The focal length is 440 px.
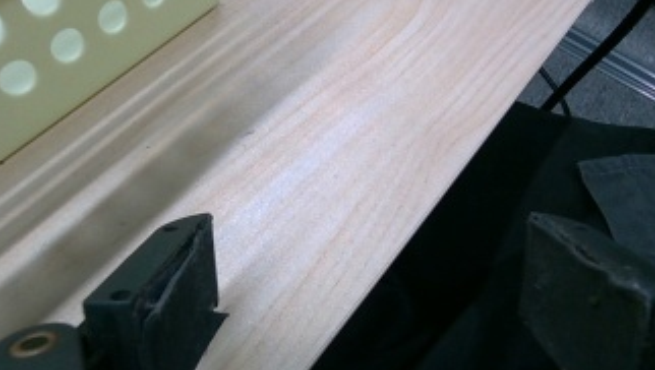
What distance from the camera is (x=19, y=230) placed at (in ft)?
0.38

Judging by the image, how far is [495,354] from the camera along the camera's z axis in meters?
0.20

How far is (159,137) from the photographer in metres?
0.13

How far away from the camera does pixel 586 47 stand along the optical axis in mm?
1289

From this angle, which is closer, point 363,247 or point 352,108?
point 363,247

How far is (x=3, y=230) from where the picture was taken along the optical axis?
0.11m

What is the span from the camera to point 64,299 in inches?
4.21

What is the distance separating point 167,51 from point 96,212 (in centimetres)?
6.2

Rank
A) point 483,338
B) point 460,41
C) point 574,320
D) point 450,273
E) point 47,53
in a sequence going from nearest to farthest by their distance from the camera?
point 574,320 → point 47,53 → point 460,41 → point 483,338 → point 450,273

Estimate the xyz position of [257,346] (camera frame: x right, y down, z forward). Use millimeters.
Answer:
(-17, 40, 106)

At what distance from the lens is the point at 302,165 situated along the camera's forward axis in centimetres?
13.4

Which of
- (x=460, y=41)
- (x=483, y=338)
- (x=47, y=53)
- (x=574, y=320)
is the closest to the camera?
(x=574, y=320)

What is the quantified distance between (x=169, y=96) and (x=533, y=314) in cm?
12.0

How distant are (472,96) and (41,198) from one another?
0.14 m

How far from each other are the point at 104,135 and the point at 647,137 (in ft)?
1.01

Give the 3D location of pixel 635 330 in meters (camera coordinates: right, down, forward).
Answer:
(0.045, 0.021, 0.062)

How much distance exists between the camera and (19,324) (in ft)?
0.34

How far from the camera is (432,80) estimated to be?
157mm

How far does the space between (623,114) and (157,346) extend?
1.41m

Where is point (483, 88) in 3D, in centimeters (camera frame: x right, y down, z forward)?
(5.6, -3.4, 15.8)

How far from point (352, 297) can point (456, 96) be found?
3.22 inches

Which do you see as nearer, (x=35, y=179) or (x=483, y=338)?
(x=35, y=179)

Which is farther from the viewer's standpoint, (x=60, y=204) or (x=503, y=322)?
(x=503, y=322)
